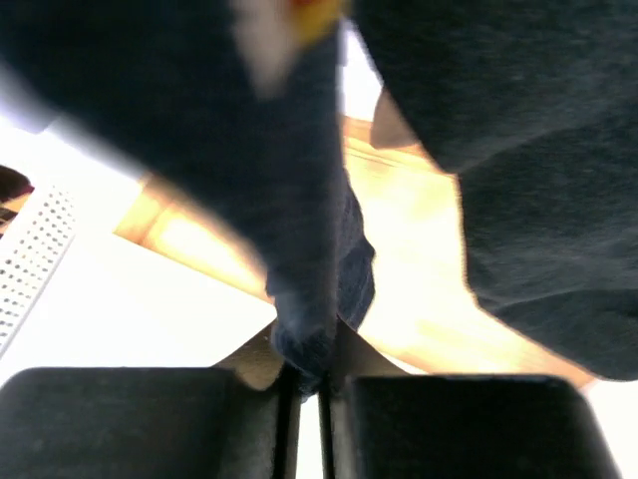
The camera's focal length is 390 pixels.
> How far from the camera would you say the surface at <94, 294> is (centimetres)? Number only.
43.9
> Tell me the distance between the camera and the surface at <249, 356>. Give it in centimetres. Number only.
8.5
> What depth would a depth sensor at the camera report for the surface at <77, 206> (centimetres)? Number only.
47.7
